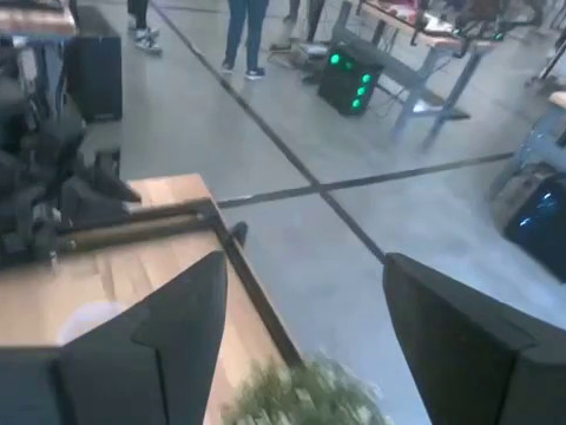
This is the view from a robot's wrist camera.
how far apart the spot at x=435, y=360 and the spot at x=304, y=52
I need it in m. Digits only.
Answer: 4.309
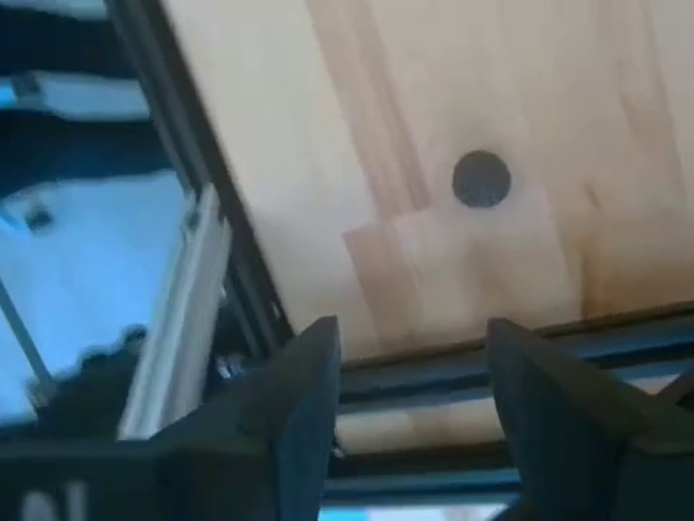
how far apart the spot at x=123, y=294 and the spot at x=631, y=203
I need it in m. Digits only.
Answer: 1.077
